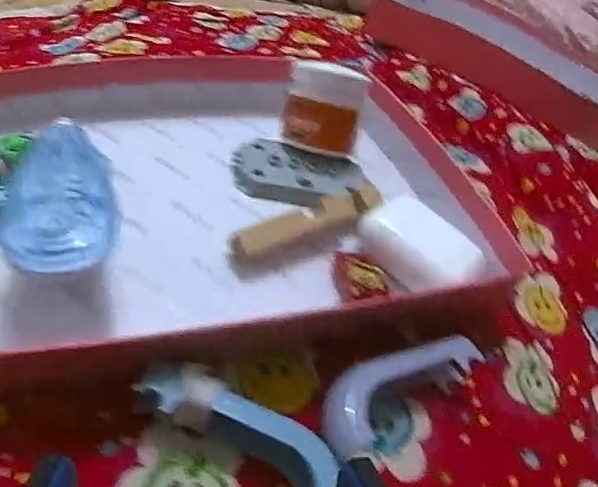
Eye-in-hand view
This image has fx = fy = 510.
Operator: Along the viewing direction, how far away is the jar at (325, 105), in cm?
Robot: 24.3
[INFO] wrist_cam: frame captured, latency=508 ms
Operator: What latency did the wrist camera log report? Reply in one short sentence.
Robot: The log reported a latency of 508 ms.
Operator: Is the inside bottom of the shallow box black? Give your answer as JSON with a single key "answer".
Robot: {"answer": "no"}
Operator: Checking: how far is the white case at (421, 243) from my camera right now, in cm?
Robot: 21.2
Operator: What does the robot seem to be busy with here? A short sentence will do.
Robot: It seems to be picking up or placing small objects in a shallow box.
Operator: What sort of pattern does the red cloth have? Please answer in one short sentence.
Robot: The red cloth is printed with colorful flowers, some with smiling faces.
